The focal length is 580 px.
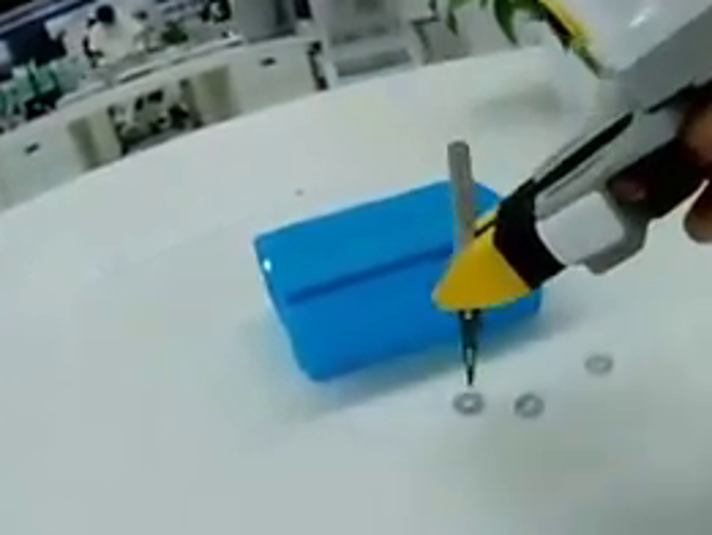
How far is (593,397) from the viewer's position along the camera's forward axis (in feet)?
0.90

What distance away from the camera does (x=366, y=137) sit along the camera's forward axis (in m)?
0.77

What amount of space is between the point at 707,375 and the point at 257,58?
8.611ft

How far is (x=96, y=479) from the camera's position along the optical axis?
282 mm

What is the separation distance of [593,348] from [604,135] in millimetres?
136

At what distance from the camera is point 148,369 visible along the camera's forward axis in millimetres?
371

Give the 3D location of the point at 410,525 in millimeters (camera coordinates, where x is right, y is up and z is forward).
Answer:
(25, -109, 228)

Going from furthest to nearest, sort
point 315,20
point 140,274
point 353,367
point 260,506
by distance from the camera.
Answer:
point 315,20, point 140,274, point 353,367, point 260,506

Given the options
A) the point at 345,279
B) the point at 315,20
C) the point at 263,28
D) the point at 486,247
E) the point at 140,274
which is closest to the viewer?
the point at 486,247

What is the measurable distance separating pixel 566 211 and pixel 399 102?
30.43 inches

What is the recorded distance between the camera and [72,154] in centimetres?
237.5

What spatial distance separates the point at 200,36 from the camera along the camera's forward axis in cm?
473.4

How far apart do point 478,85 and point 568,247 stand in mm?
818

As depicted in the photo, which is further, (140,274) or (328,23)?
(328,23)

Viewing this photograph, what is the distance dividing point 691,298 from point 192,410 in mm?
322

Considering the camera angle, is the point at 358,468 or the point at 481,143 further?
the point at 481,143

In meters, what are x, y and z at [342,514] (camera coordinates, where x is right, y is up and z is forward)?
(-0.005, -0.109, 0.239)

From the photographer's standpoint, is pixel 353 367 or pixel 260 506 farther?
pixel 353 367

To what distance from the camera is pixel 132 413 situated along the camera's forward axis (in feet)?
1.09

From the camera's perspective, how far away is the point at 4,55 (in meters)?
4.35

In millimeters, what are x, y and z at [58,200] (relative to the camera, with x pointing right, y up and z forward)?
(-501, 129, 891)

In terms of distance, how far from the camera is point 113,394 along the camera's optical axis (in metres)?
0.35

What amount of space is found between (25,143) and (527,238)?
263.7 centimetres
